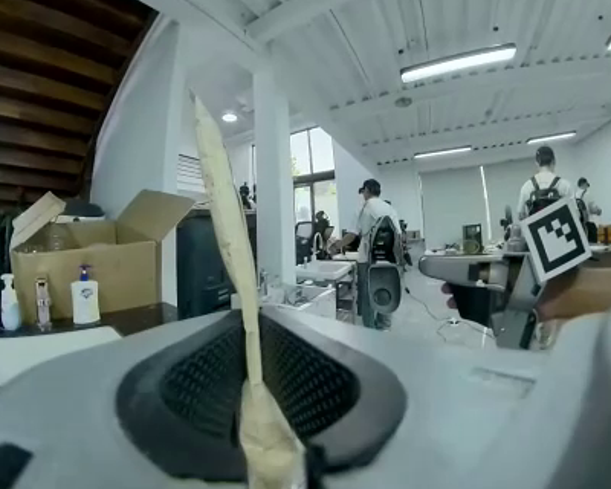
Depth to the spot at pixel column 139, row 104, please.
~120.4 cm

How far is the spot at pixel column 151, row 297 away from the spot at pixel column 139, row 104?
~144.1 cm

Which of the spot at pixel column 141, row 229 or the spot at pixel column 257, row 379 is the shorter distance from the camera?
the spot at pixel column 257, row 379

Q: distance between the spot at pixel column 257, row 379 and the spot at pixel column 141, row 229?
~109.1 cm

Can you measure the spot at pixel column 420, row 129 to the spot at pixel column 318, row 184?
~240.3 cm

